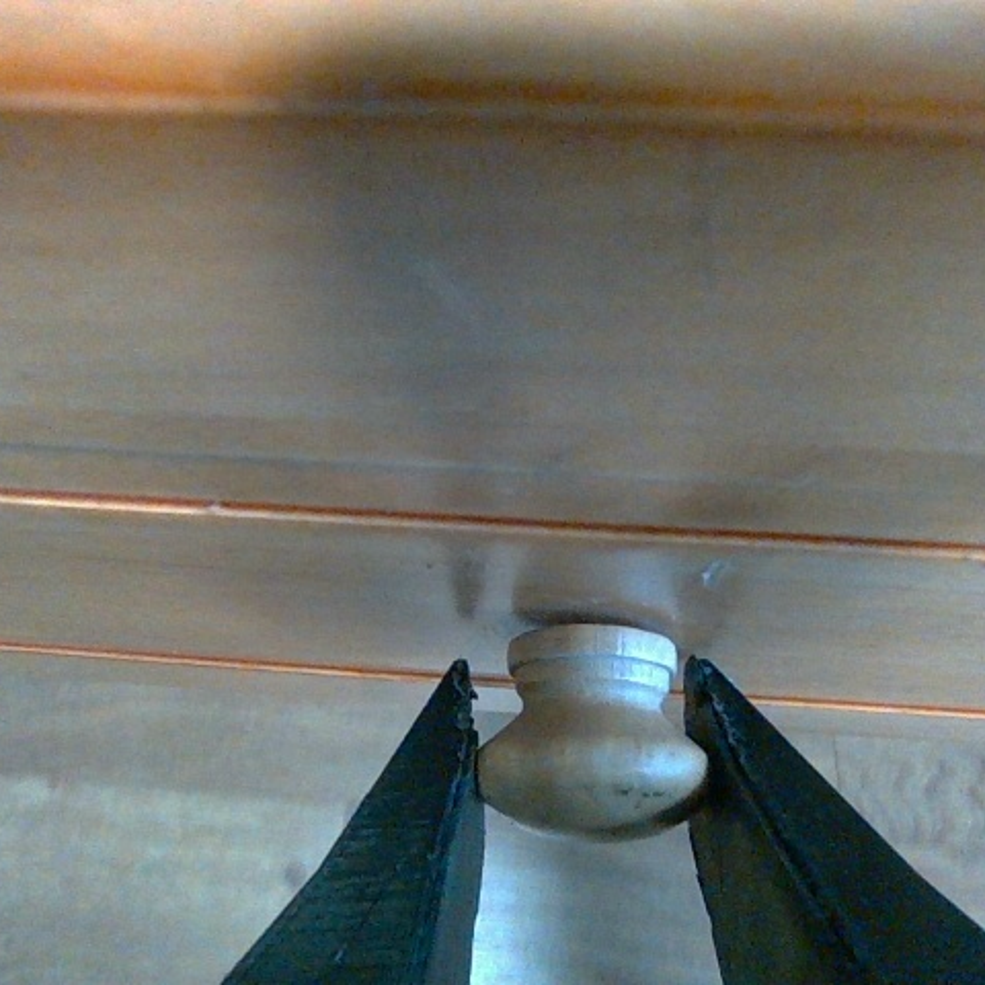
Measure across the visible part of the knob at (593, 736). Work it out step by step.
Physical size ≈ 2.1 cm
Edges: (593, 624), (593, 838)
Size in the image = 838 - 624 = 214 px
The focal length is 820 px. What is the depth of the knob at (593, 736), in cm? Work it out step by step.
Depth = focal length × physical size / size in the image = 820 × 2.1 / 214 = 8.0 cm
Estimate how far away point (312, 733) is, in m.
0.42
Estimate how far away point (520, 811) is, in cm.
8.3
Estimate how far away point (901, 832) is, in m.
0.39
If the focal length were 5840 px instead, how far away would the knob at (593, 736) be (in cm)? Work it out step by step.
Depth = focal length × physical size / size in the image = 5840 × 2.1 / 214 = 57.3 cm
